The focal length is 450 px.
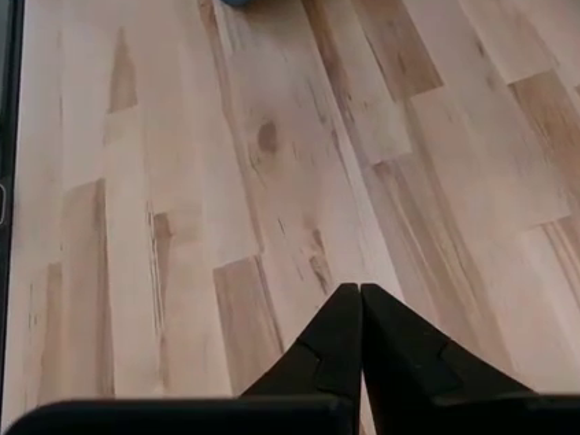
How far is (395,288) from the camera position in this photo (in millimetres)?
303

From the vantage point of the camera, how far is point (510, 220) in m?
0.299

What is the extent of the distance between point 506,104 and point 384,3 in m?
0.156

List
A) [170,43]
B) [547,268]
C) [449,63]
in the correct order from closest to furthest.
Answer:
[547,268] → [449,63] → [170,43]

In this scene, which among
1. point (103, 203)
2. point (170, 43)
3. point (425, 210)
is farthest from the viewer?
point (170, 43)

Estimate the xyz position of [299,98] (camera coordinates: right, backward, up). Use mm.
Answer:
(9, -391, 104)

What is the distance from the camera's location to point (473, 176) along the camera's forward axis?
319 millimetres

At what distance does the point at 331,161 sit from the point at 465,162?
0.340 feet

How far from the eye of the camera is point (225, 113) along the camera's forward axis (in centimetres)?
40.7

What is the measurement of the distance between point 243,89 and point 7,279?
0.868 ft

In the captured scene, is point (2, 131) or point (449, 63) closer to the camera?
point (449, 63)

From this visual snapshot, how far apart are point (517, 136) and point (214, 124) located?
25.3 centimetres

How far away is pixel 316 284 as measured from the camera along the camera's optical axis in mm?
320

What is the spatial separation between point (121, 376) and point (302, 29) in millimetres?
337

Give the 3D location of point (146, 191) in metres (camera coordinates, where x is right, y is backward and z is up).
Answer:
(-0.124, -0.396, 0.022)

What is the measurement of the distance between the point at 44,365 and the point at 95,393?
53 mm

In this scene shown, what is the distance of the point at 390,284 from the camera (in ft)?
1.002

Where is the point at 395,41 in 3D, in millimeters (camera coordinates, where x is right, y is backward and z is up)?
(94, -388, 155)

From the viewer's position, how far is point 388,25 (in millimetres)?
397

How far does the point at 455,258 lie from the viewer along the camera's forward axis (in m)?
0.300

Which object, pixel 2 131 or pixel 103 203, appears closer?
pixel 103 203

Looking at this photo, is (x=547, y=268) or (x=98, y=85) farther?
(x=98, y=85)

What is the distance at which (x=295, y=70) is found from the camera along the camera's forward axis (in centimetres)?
40.5
